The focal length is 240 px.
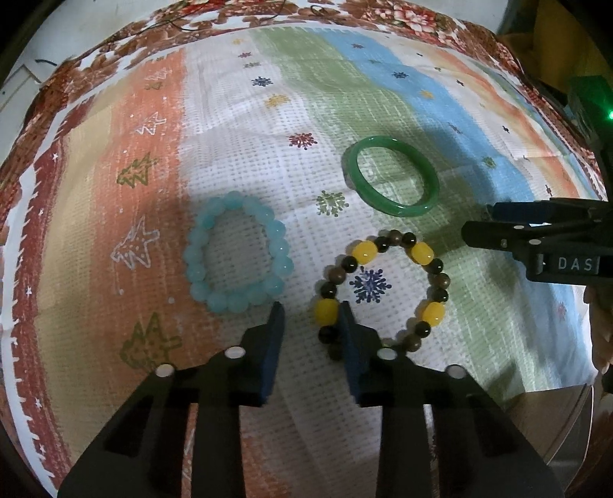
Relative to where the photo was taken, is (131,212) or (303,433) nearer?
(303,433)

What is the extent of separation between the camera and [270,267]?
0.416 feet

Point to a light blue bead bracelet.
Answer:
[235, 252]

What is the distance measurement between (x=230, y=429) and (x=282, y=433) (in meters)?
0.067

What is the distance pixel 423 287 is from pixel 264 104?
0.197 meters

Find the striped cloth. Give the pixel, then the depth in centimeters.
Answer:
(229, 134), 16.2 centimeters

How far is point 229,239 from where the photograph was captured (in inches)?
5.14

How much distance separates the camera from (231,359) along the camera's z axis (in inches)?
2.86

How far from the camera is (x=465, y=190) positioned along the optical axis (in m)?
0.167

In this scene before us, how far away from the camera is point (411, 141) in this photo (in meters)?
0.182

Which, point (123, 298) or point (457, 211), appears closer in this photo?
point (123, 298)

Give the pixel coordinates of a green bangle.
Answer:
[390, 174]

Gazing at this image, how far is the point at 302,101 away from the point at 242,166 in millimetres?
98

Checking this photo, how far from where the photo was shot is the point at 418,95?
220 millimetres

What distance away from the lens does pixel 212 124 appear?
0.166 metres

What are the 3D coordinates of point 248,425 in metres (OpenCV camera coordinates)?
(-0.031, 0.086, 0.092)

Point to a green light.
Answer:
(611, 115)

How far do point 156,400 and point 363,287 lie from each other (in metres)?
0.112

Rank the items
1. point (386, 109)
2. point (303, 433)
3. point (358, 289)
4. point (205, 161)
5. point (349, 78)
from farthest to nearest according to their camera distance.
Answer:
1. point (349, 78)
2. point (386, 109)
3. point (205, 161)
4. point (358, 289)
5. point (303, 433)

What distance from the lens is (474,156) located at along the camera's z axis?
187mm

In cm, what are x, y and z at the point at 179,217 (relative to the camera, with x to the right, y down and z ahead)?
(-8.3, -2.2, 13.1)
